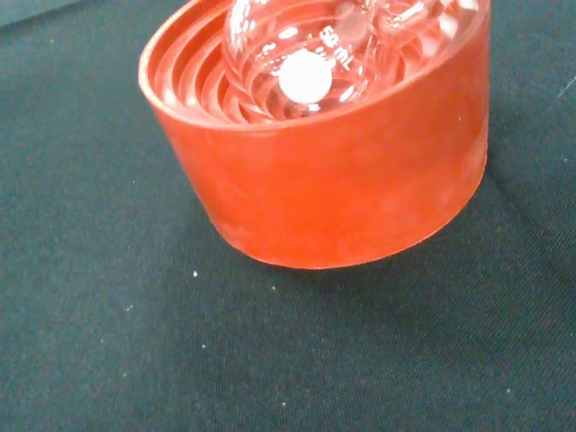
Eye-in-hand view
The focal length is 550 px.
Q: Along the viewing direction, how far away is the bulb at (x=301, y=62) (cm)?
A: It's roughly 14.1 cm from the lens.
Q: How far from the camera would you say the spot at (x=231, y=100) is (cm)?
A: Looks like 16.1 cm.
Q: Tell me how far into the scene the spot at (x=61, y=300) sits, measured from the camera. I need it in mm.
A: The depth is 167 mm.
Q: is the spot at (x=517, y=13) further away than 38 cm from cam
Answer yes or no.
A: no
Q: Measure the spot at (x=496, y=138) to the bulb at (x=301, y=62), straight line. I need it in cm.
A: About 6.8 cm, straight-line.
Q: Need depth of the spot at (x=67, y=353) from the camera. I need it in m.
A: About 0.152 m.
